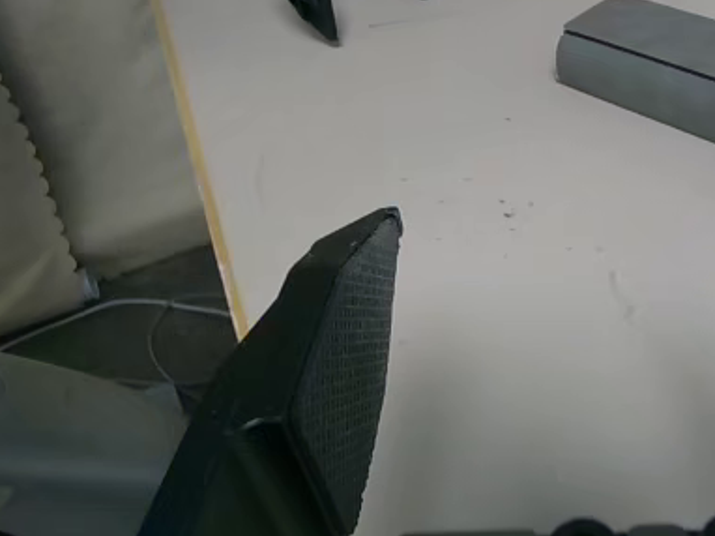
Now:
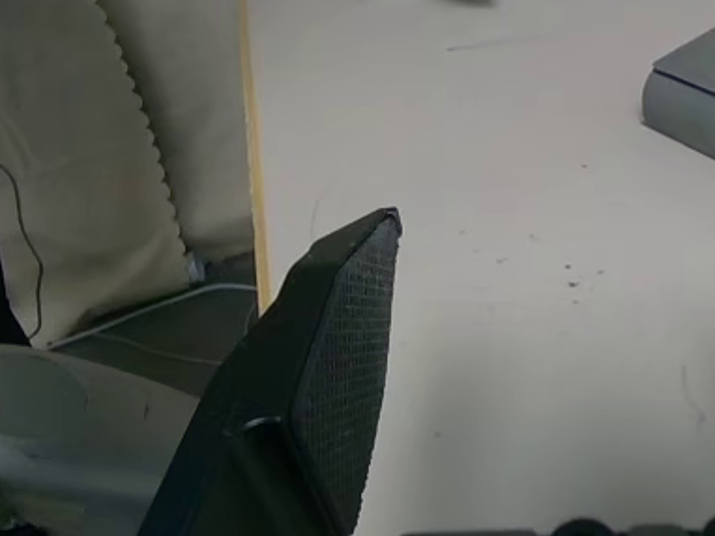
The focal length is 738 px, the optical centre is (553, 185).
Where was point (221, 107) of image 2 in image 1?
[110, 114]
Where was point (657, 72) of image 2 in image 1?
[569, 32]
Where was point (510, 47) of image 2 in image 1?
[427, 21]
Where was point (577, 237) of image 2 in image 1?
[506, 177]
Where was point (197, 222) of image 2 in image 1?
[87, 236]
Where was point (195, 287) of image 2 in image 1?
[90, 305]
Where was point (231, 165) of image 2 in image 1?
[123, 175]
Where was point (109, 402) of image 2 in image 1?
[34, 391]
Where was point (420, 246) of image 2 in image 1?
[362, 193]
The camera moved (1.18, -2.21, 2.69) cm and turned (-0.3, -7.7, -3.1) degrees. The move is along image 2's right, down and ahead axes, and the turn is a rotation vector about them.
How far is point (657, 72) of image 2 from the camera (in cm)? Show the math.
In image 1: (569, 32)
Lens distortion: small
With the camera's turn undone = (569, 32) rotated by (0.3, 7.7, 3.1) degrees = (678, 30)
Disparity in y = 30 - 72 = -42 px
Pixels from centre = 30 - 185 = -155 px
Depth = (focal length · move down - pixels from centre · move ahead) / disparity = (738 · (-2.21) - (-155) · 2.69) / (-42) = (-1630.98 - (-416.95)) / (-42) = -1214.03 / (-42) = 28.9 cm
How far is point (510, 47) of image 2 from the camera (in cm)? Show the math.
In image 1: (427, 21)
Lens distortion: small
With the camera's turn undone = (427, 21) rotated by (0.3, 7.7, 3.1) degrees = (536, 15)
Disparity in y = 15 - 47 = -32 px
Pixels from centre = 15 - 185 = -170 px
Depth = (focal length · move down - pixels from centre · move ahead) / disparity = (738 · (-2.21) - (-170) · 2.69) / (-32) = (-1630.98 - (-457.3)) / (-32) = -1173.68 / (-32) = 36.7 cm
